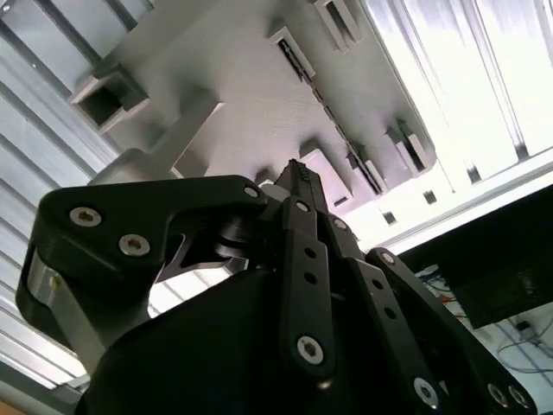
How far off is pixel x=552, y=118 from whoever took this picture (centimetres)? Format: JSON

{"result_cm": 26.2}

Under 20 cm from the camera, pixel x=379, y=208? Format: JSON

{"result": false}

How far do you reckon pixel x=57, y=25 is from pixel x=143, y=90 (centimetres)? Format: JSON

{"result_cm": 7.2}

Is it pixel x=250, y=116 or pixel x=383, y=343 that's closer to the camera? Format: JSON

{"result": "pixel x=383, y=343"}

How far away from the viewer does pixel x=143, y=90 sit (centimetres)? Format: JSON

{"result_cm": 25.7}

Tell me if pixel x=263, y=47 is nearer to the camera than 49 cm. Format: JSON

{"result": true}

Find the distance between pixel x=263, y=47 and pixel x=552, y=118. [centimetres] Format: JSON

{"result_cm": 22.8}

